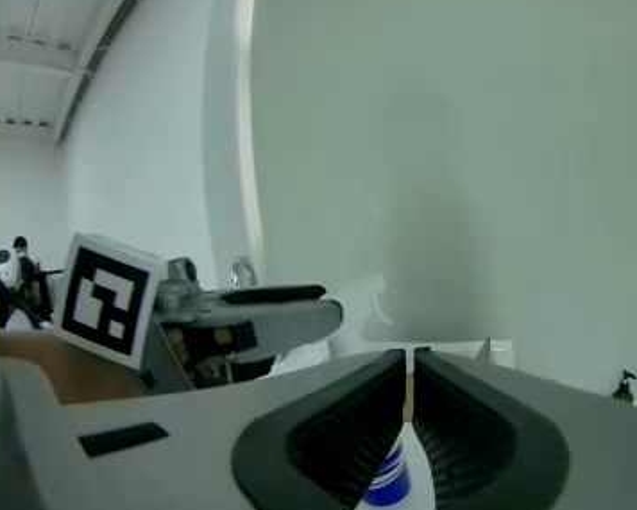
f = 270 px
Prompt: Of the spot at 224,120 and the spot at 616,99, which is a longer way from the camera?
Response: The spot at 224,120.

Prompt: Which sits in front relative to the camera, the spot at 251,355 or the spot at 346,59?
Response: The spot at 251,355.

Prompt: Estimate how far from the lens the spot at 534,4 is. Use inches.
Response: About 12.9in.

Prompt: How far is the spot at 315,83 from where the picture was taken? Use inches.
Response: About 28.8in.

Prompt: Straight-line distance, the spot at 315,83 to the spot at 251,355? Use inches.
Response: About 31.1in.

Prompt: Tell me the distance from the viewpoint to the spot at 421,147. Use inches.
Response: About 23.1in.

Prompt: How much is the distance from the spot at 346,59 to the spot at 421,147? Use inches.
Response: About 14.0in.

